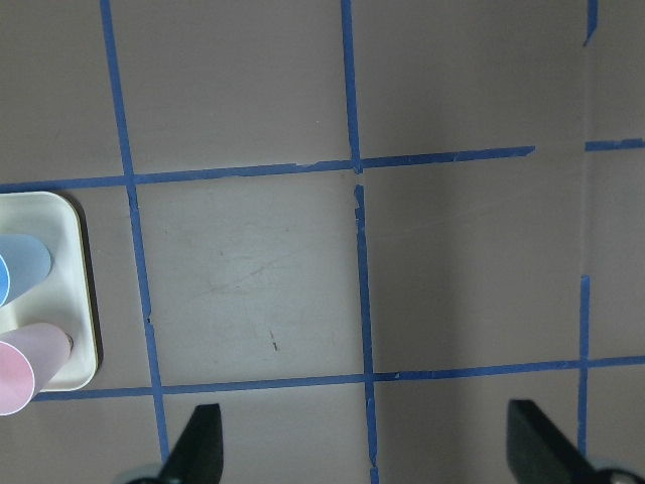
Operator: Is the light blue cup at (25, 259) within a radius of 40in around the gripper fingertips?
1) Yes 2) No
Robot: 1
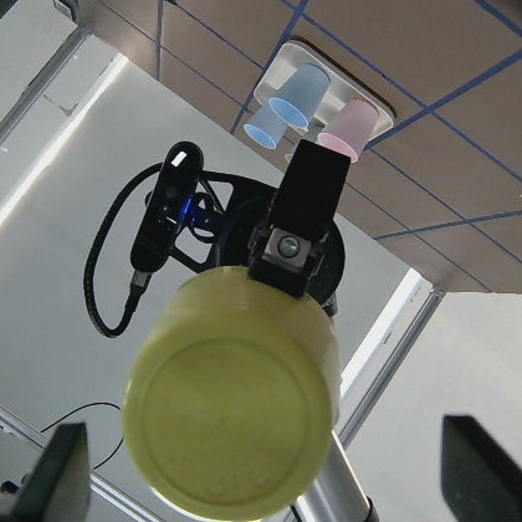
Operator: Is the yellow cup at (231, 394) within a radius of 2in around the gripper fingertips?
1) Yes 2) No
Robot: 1
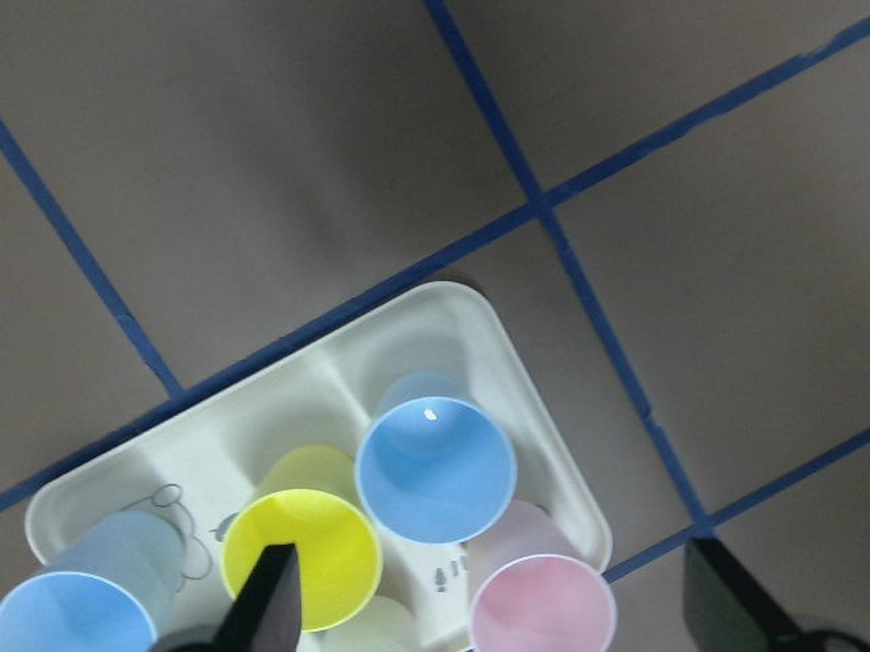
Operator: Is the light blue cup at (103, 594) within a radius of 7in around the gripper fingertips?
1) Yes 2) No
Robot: 2
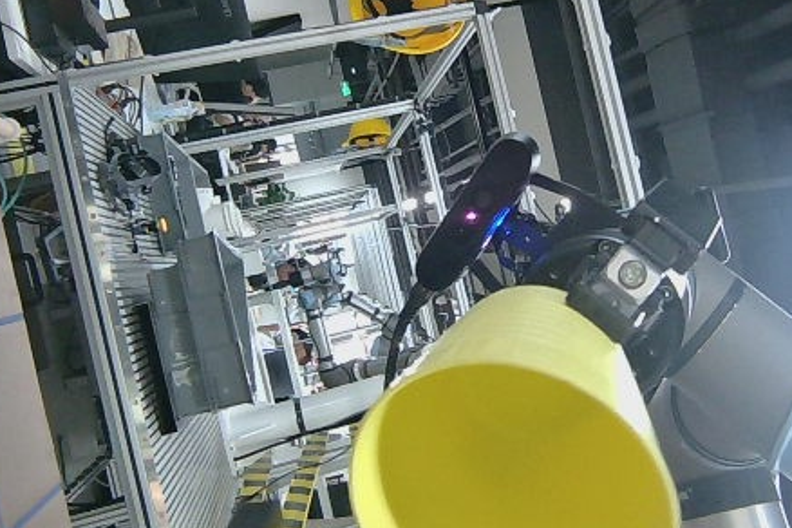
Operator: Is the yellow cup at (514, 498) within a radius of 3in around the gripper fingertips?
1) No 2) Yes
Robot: 1
